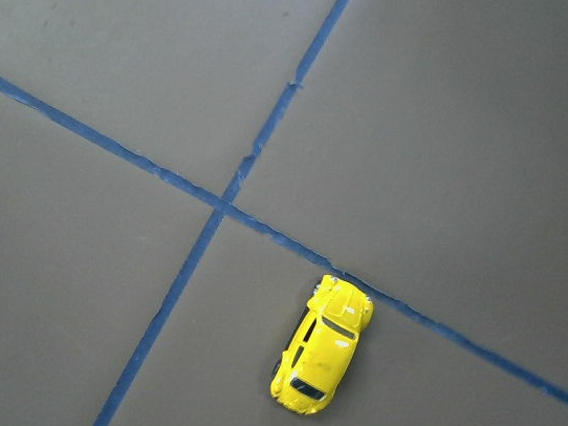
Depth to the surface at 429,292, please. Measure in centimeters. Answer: 40.8 cm
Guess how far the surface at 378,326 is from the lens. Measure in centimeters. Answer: 39.7 cm
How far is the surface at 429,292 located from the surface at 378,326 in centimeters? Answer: 5.2 cm
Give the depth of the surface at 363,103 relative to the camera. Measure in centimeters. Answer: 42.0 cm
